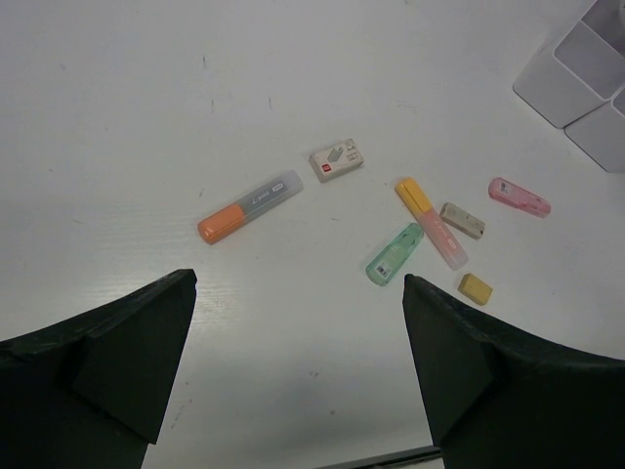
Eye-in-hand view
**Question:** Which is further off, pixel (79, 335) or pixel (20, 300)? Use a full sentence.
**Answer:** In this photo, of pixel (79, 335) and pixel (20, 300), the more distant one is pixel (20, 300).

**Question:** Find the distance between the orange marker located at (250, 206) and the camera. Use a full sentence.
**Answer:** The orange marker located at (250, 206) sits 39 cm from the camera.

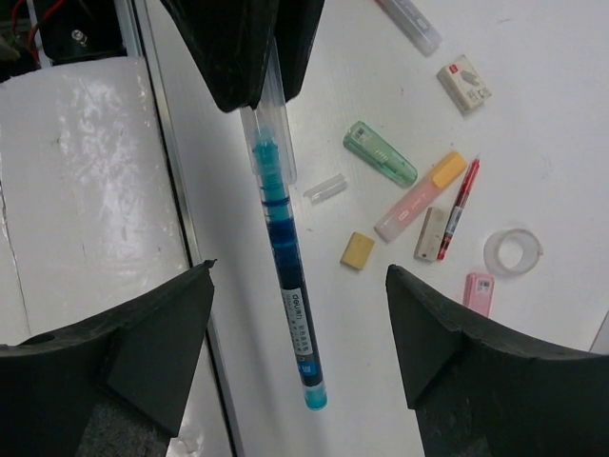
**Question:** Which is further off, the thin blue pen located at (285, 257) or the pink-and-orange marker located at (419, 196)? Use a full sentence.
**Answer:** In this photo, of the thin blue pen located at (285, 257) and the pink-and-orange marker located at (419, 196), the more distant one is the pink-and-orange marker.

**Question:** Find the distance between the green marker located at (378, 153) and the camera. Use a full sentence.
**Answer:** The green marker located at (378, 153) sits 37 cm from the camera.

